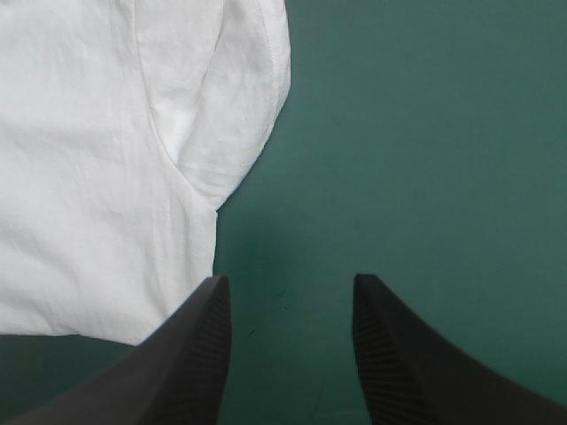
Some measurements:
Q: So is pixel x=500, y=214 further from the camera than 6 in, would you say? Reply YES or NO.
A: YES
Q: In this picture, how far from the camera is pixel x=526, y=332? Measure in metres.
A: 0.315 m
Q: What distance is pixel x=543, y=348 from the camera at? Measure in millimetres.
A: 315 mm
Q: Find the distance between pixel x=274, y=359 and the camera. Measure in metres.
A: 0.295 m
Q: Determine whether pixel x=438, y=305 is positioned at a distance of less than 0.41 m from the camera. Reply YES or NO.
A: YES
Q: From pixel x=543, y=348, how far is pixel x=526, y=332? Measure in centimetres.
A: 1.7 cm
